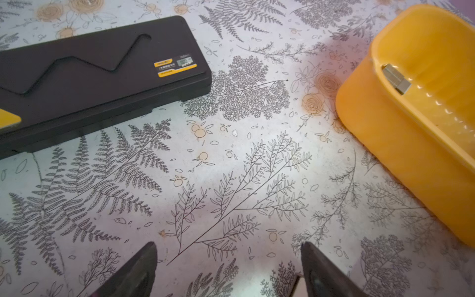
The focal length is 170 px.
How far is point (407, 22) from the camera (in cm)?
18.0
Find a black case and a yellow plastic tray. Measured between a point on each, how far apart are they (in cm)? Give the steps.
Black case: pixel (80, 84), depth ≈ 15.0 cm
Yellow plastic tray: pixel (416, 128), depth ≈ 13.6 cm
Gap across the image ≈ 29.0 cm
Depth gap = 15.0 - 13.6 = 1.4 cm
Straight-line distance = sqrt(gap across the image^2 + depth gap^2) = sqrt(29.0^2 + 1.4^2) = 29.0 cm
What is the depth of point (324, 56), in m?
0.23
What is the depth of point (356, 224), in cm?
16.6
